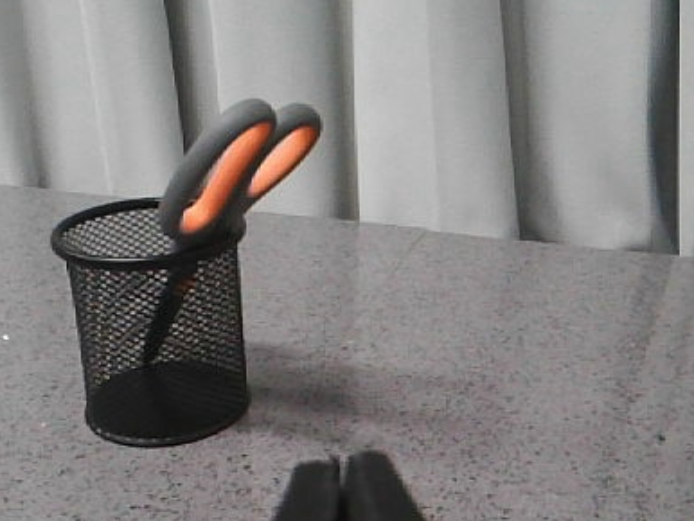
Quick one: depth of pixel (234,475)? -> About 38.8 cm.
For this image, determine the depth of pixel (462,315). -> About 54.4 cm from the camera.
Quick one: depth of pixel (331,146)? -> Looks like 73.1 cm.
